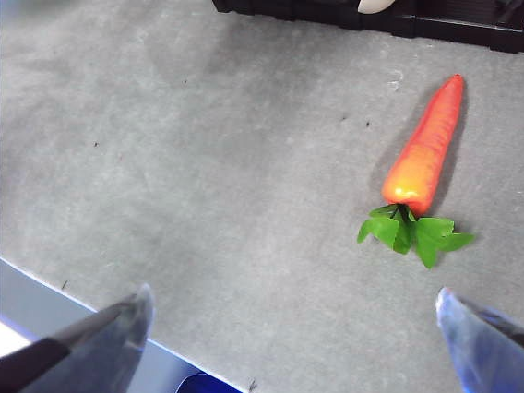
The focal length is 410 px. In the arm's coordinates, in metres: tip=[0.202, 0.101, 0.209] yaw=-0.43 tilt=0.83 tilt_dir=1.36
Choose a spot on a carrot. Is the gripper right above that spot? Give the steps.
Carrot: pixel (424, 157)
Going straight down, the gripper lands at: (356, 366)
Error right in the picture ≈ 0.064 m
Error up in the picture ≈ 0.150 m
Picture right, in the arm's axes = (cos(yaw), sin(yaw)) = (cos(-0.43), sin(-0.43)) = (0.909, -0.417)
Picture up, in the arm's axes = (-sin(yaw), cos(yaw)) = (0.417, 0.909)
Move = error right × picture right + error up × picture up = 0.064 × (0.909, -0.417) + 0.150 × (0.417, 0.909) = (0.121, 0.110) m
Target = tip + move = (0.202, 0.101) + (0.121, 0.110) = (0.323, 0.211) m
Distance to move = √(0.121² + 0.110²) = 0.164 m
Lined up (within 0.02 m)? 0.164 ≥ 0.02, so no
